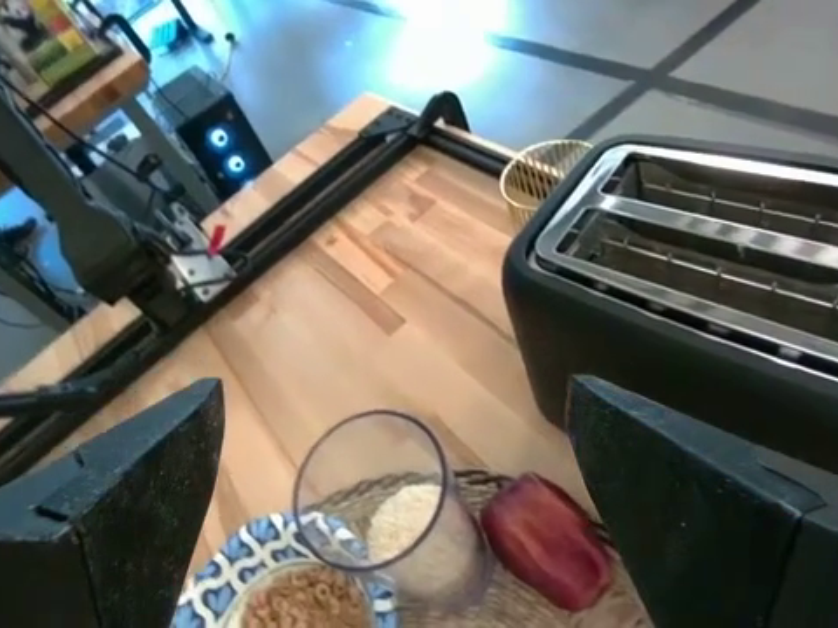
Prompt: How wide is the small red fruit at <550, 550> from the gripper's point of view?
Response: approximately 2.1 inches

Prompt: how far away is the plate at <266, 548> from the small red fruit at <550, 550>
Response: approximately 8.3 inches

Prompt: Let me know the depth of the small red fruit at <550, 550>.
Response: approximately 13.0 inches

